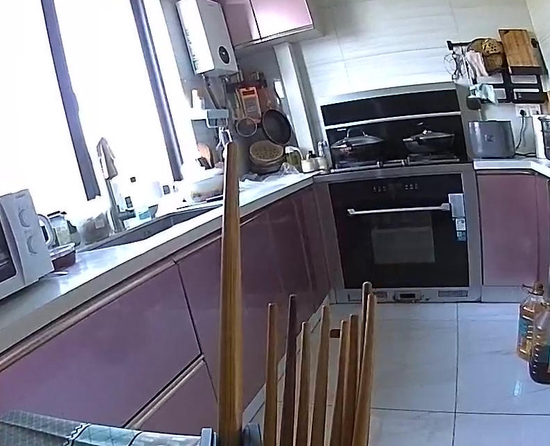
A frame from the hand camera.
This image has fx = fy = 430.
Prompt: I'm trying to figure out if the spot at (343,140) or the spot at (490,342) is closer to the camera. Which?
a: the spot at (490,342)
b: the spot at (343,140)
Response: a

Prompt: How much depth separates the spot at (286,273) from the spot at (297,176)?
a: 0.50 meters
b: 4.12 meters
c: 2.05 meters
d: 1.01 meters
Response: a

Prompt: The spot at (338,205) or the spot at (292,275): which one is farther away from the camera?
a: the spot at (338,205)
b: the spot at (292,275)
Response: a

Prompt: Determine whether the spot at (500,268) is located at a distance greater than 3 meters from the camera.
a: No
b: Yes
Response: a

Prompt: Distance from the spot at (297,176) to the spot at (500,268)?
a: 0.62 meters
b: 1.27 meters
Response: b

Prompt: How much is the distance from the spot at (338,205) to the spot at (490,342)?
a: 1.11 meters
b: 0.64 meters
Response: a

